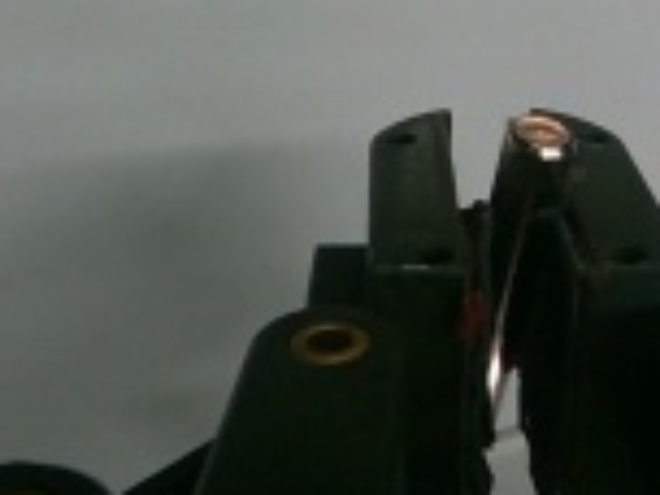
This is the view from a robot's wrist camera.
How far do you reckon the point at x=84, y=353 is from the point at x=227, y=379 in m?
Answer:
Roughly 0.018 metres.
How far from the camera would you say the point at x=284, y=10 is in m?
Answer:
It's roughly 0.150 metres from the lens.
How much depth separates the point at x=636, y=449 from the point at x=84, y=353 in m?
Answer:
Approximately 0.042 metres.
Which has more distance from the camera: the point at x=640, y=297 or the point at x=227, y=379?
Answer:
The point at x=227, y=379, it's more distant.
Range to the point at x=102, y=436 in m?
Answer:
I'd say 0.119 metres.
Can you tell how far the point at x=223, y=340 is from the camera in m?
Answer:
0.128 metres from the camera.
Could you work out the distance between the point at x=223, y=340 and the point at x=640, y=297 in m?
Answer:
Around 0.066 metres, point to point.
